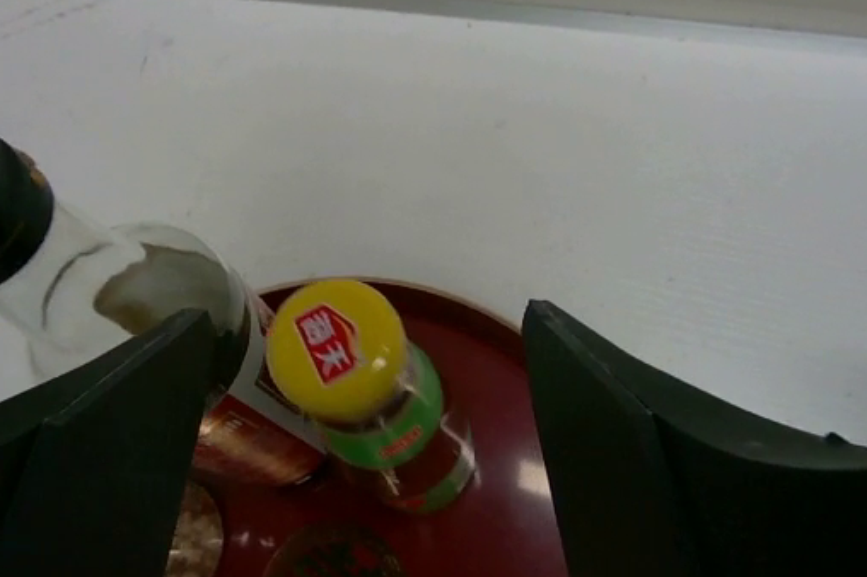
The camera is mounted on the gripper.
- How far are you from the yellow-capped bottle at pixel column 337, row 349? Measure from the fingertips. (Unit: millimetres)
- About 18 mm from the yellow-capped bottle at pixel column 337, row 349.
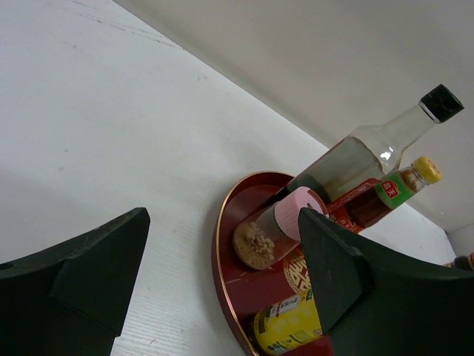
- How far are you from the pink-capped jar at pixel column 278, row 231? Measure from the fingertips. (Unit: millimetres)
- About 161 mm from the pink-capped jar at pixel column 278, row 231.
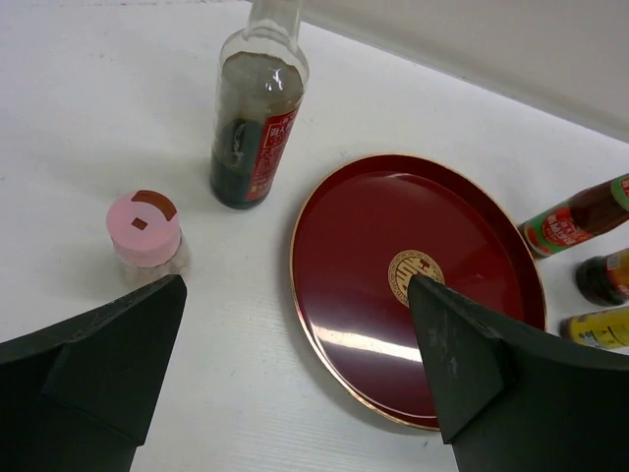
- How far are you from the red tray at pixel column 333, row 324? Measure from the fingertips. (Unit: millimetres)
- About 239 mm from the red tray at pixel column 333, row 324.
